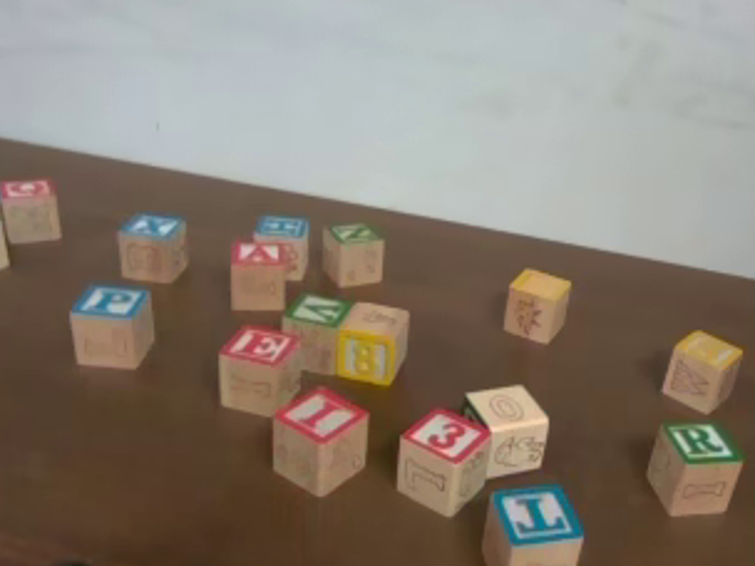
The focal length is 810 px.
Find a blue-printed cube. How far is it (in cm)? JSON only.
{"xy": [115, 318], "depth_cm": 39.6}
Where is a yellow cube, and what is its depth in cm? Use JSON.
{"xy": [373, 333], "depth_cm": 42.0}
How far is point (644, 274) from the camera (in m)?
0.607
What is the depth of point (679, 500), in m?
0.371
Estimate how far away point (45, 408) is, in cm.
37.7
